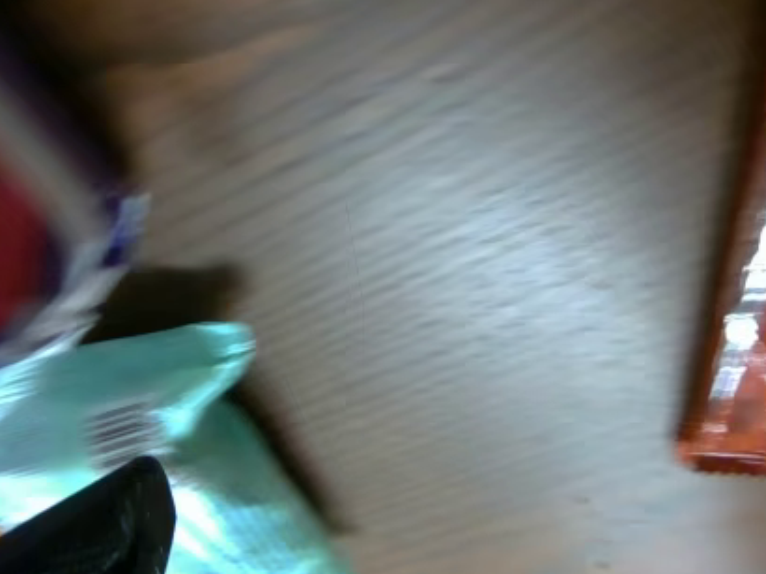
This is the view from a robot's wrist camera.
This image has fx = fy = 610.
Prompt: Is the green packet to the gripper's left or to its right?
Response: Left.

